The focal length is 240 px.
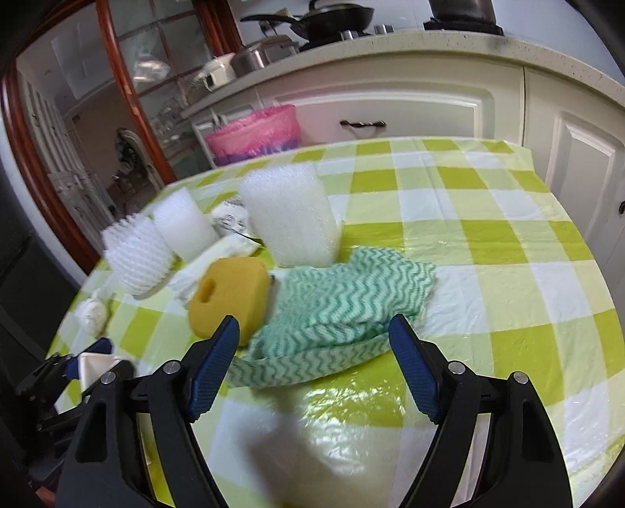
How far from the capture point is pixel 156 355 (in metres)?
0.175

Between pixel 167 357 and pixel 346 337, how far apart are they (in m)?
0.163

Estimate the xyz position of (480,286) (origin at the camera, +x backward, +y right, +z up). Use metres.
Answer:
(-0.144, 0.121, -0.020)

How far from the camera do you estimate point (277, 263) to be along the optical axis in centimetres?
20.9

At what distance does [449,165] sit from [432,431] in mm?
302

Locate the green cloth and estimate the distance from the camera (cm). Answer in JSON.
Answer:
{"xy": [351, 297], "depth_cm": 12.4}

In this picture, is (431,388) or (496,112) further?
(496,112)

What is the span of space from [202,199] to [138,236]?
195mm

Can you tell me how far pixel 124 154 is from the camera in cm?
185.1

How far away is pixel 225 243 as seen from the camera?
0.734 feet

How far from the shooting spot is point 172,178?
1.285 metres

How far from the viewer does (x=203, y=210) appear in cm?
35.4

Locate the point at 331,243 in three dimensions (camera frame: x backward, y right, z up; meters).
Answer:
(-0.188, 0.014, 0.012)

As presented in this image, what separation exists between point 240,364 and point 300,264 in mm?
102

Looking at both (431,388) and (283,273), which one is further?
(283,273)

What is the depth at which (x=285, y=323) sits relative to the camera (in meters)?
0.136

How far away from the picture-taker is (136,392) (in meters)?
0.060

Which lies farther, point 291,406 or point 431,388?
point 291,406
